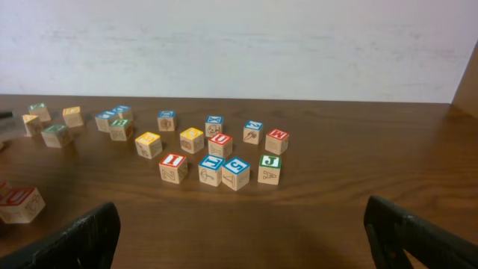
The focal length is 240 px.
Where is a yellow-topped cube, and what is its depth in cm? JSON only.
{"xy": [191, 137], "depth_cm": 40.0}
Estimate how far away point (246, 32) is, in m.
0.545
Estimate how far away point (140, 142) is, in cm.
38.7
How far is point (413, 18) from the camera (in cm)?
53.2
